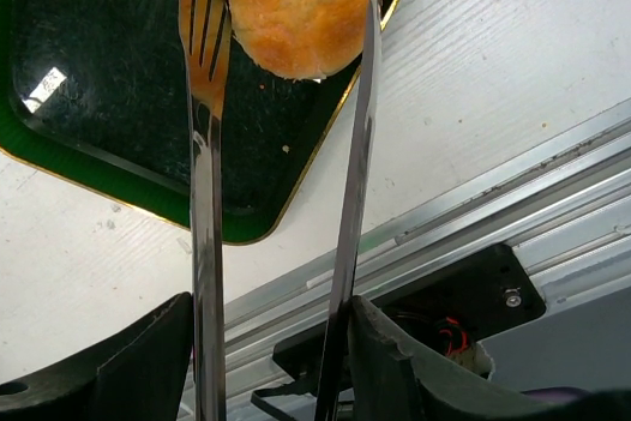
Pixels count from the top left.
(1) If the hand keeps moving straight where it points, how far until the fingertips are level with the golden bun at (298, 10)?
a: 71.5 centimeters
b: 11.7 centimeters
c: 21.3 centimeters
d: 39.1 centimeters
Solution: b
(2) By how much, and which way, is the golden bun at (298, 10) off to the side of the gripper?
Solution: right 0.9 centimeters
(3) Does the tray at (77, 67) lie on the left-hand or right-hand side of the gripper?
a: left
b: right
Solution: a
(4) How far forward, along the gripper's axis, is the tray at (77, 67) from the tips of the jaws?
a: 10.1 centimeters
b: 15.7 centimeters
Solution: b
